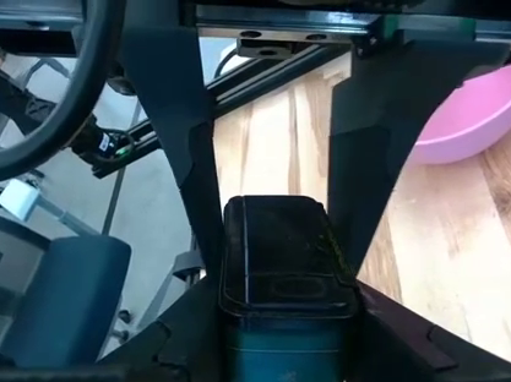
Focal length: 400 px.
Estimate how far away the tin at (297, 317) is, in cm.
8.1
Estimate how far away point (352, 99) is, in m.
0.124
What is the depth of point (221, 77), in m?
0.646
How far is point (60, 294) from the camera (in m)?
1.225
